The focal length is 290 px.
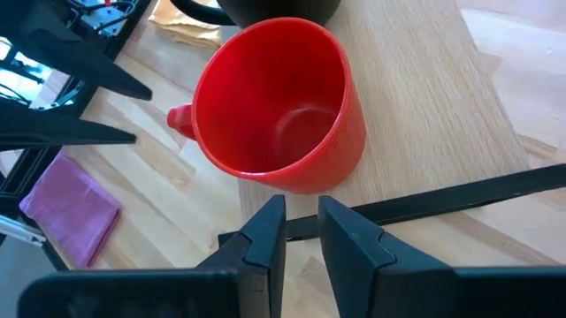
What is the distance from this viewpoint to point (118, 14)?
1.883 ft

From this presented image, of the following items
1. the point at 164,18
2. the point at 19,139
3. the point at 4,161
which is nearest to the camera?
the point at 19,139

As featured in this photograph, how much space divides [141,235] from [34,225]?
27.3 centimetres

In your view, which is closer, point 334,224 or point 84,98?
point 334,224

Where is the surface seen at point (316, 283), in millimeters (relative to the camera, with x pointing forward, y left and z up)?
(337, -38, -144)

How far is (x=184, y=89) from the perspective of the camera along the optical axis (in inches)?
19.26

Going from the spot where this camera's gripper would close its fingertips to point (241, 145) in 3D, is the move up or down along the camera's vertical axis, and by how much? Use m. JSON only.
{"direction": "up", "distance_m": 0.028}

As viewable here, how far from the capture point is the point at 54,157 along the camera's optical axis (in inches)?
22.59

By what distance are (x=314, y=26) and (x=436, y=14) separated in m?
0.128

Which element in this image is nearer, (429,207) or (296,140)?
(429,207)

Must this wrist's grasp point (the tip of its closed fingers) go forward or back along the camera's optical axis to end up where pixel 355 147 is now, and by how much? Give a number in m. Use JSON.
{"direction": "forward", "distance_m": 0.060}

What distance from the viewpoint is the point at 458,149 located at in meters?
0.184

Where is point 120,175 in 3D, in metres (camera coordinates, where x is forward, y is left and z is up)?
(0.497, 0.284, -0.026)

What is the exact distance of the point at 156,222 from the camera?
1.461 feet

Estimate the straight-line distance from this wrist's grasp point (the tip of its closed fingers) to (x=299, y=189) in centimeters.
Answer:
6.3

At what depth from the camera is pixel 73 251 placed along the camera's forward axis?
19.00 inches

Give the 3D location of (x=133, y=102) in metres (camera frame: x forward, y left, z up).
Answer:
(0.530, 0.279, 0.107)

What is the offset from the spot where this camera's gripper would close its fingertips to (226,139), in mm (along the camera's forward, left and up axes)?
(61, 44, 31)

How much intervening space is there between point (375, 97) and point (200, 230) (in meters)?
0.311

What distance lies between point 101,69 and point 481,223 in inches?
13.51

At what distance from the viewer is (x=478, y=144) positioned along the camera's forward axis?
0.180m

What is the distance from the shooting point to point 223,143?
16.4cm

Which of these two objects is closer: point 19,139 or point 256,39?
point 19,139

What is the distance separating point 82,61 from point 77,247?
1.552ft

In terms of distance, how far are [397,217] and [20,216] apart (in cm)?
71.3

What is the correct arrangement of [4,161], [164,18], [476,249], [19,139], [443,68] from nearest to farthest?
[19,139], [443,68], [476,249], [164,18], [4,161]

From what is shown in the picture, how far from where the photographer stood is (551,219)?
270 millimetres
